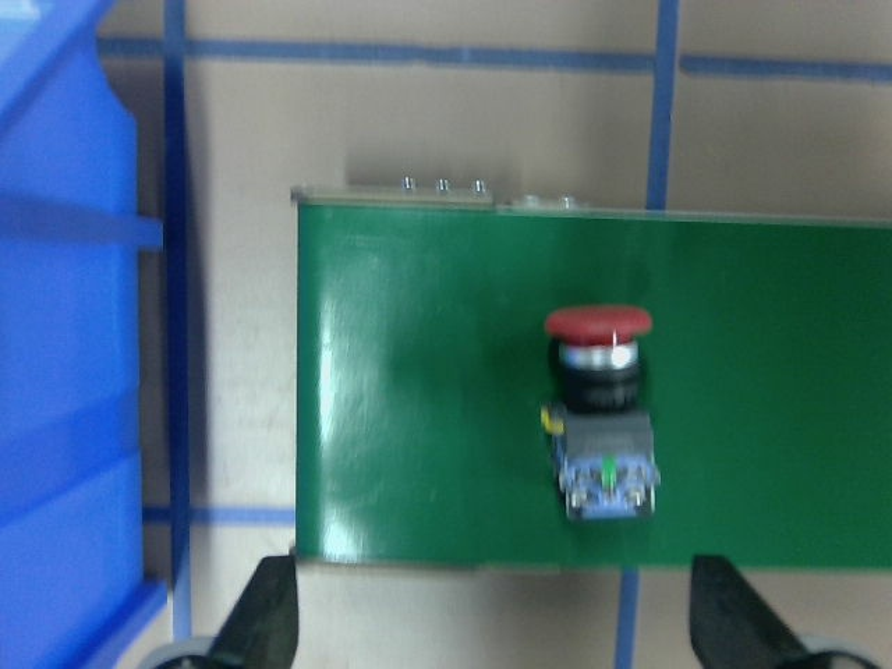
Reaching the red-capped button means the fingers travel 4.9 centimeters right, 5.2 centimeters up and 10.0 centimeters forward.
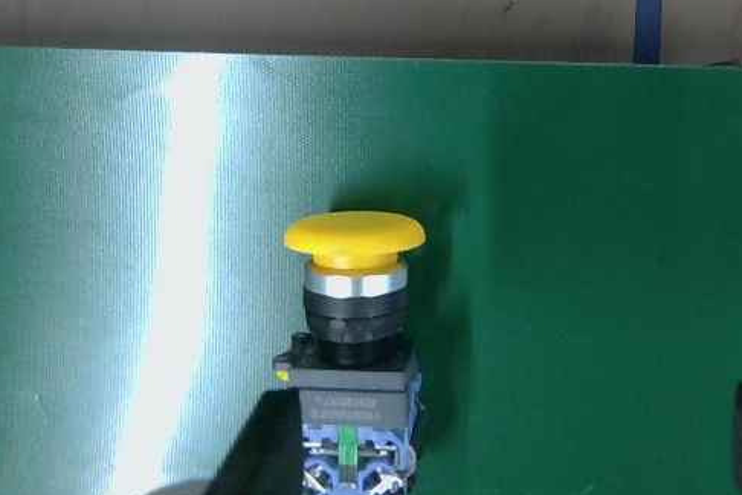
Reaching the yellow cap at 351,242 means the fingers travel 4.2 centimeters left, 2.8 centimeters up and 3.7 centimeters forward.
